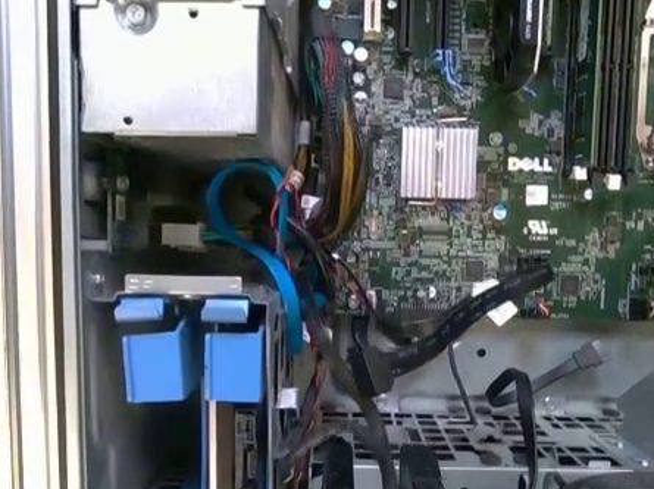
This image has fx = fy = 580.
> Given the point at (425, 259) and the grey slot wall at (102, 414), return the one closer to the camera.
grey slot wall at (102, 414)
